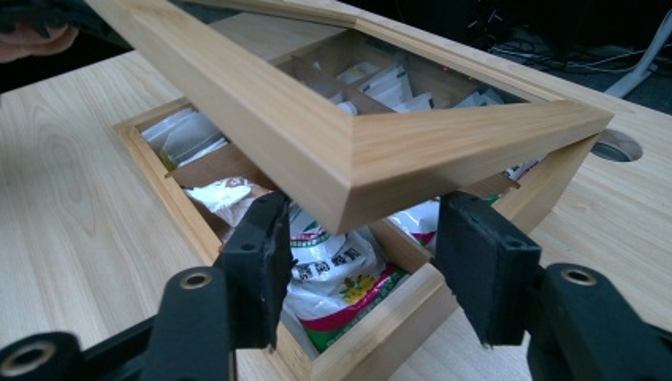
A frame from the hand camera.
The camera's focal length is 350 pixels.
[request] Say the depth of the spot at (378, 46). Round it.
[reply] Roughly 31 cm.
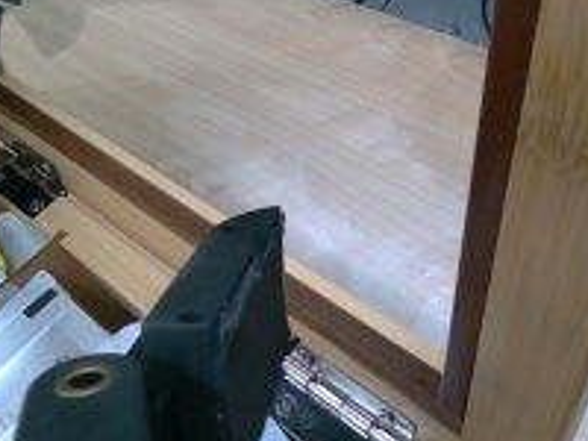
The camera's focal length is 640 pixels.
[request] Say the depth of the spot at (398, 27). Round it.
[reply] Roughly 34 cm.
